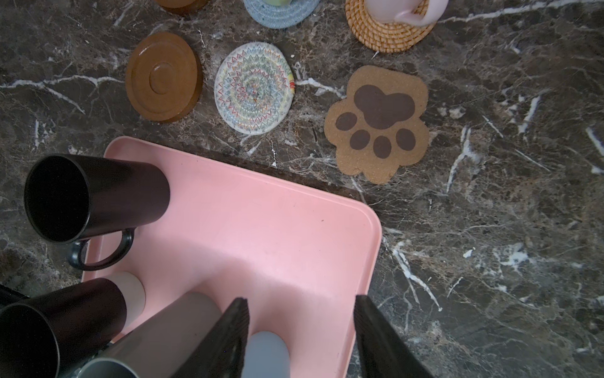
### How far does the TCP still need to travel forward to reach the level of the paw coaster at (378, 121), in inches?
7.4 inches from the fingertips.

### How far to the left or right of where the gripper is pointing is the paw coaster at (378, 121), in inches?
Around 3.4 inches right.

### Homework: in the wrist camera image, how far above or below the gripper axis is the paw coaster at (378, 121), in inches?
1.7 inches up.

